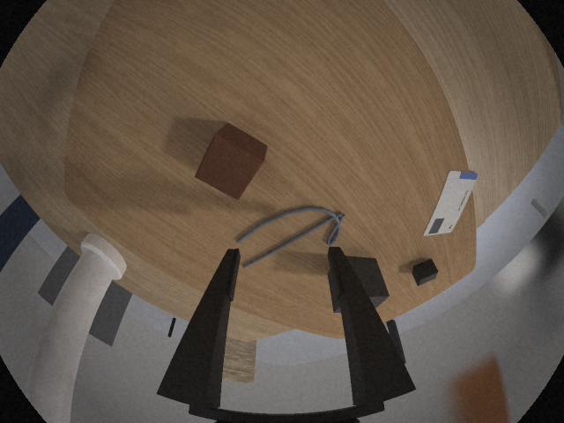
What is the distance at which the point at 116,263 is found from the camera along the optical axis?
213mm

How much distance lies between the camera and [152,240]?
197 millimetres

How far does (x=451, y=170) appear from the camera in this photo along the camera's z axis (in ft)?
0.453

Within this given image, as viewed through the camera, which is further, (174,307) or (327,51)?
(174,307)

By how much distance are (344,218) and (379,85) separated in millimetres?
117

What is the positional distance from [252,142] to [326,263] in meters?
0.157

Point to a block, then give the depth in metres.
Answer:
(231, 160), 0.107 metres

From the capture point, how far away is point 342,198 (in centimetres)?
16.1

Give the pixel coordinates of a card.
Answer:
(451, 202)

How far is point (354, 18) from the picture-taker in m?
0.076

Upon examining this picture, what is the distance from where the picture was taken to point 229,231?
0.185 metres

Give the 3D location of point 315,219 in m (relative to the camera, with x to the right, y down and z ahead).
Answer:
(0.030, 0.008, 0.175)

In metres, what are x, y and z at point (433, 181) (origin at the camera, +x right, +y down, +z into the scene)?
(0.144, -0.028, 0.148)

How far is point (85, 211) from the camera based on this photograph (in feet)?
0.566

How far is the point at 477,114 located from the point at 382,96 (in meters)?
0.114

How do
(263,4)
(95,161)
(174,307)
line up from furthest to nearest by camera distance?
(174,307) > (95,161) > (263,4)

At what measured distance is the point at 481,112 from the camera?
100mm

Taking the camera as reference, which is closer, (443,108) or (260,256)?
(443,108)

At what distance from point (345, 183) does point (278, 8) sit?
14.0cm
